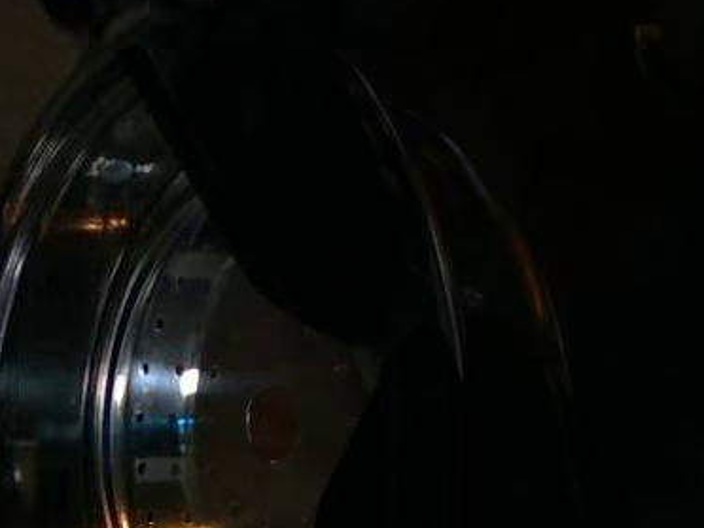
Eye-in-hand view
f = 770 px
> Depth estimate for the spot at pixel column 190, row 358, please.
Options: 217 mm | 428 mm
217 mm
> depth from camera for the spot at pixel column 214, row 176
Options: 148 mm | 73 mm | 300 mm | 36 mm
148 mm
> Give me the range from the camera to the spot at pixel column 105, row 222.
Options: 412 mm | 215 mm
215 mm
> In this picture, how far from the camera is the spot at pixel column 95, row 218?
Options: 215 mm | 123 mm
215 mm
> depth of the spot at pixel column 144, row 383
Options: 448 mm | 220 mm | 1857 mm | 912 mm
220 mm
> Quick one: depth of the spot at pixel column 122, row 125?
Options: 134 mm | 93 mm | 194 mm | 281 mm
194 mm
